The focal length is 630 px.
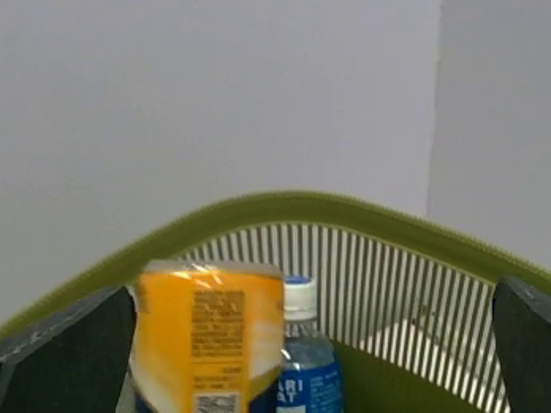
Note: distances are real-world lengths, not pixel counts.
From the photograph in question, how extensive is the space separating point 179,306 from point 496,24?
408 mm

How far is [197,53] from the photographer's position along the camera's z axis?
1.500ft

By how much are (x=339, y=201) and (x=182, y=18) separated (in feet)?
0.612

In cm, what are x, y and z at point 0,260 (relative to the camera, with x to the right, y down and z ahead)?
(-19.2, 3.8, 45.8)

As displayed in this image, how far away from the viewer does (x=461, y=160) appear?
600 mm

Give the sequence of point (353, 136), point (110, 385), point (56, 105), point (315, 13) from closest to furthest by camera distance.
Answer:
point (110, 385) < point (56, 105) < point (315, 13) < point (353, 136)

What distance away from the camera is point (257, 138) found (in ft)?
1.685

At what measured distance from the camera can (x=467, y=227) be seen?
0.614 meters

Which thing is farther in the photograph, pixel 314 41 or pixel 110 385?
pixel 314 41

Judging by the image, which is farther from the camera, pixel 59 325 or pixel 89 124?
pixel 89 124

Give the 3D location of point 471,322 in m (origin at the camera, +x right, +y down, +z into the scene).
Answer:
(0.099, 0.058, 0.308)

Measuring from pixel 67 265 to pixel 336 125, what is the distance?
0.246 meters

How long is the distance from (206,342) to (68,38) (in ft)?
0.855

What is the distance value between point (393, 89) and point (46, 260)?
321 mm

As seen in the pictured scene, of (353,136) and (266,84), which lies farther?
(353,136)

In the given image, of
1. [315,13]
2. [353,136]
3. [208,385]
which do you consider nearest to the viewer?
[208,385]

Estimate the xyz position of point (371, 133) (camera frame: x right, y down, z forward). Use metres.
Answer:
(0.088, -0.066, 0.569)

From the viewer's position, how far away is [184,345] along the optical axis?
233 millimetres

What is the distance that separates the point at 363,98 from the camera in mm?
546

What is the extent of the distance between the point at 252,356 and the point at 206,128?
0.277 m

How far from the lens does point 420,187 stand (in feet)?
2.069

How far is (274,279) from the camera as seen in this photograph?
0.252 m

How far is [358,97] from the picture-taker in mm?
543
